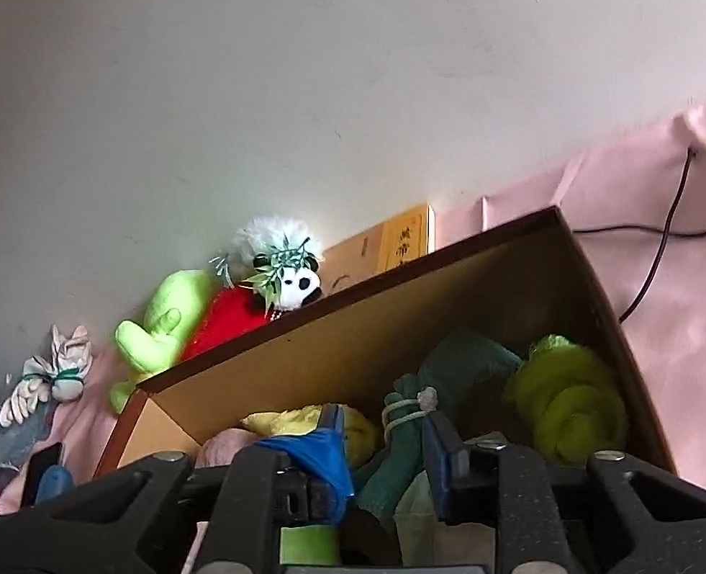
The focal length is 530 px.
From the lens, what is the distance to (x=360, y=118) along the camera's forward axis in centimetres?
52.9

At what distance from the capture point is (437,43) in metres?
0.472

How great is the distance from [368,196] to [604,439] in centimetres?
40.0

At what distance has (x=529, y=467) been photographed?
8.5cm

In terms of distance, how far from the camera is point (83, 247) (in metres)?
0.673

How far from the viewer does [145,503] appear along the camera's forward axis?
0.073 meters

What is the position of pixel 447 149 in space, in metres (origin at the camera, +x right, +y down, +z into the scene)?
(0.096, -0.142, 0.535)

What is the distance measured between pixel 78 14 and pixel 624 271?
59.9cm

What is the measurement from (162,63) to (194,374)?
34.6 cm

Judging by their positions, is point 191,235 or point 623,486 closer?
point 623,486

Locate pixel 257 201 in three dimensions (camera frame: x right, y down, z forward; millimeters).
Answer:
(-109, -97, 602)

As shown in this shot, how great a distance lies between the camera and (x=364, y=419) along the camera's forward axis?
352 millimetres

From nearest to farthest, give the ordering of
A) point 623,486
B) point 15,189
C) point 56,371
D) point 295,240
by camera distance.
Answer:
point 623,486 < point 295,240 < point 15,189 < point 56,371

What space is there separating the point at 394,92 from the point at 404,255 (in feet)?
0.533

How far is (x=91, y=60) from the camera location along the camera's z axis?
0.518 meters

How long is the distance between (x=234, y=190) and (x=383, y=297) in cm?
33.5

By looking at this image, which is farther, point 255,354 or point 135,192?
point 135,192

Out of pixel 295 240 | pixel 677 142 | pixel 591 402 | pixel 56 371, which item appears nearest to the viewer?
pixel 591 402

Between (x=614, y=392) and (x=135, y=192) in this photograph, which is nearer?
(x=614, y=392)

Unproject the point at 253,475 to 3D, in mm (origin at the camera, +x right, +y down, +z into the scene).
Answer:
(-17, 31, 83)

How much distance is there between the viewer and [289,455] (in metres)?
0.100

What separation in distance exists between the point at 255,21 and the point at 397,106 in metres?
0.167

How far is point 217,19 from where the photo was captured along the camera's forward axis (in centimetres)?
48.2
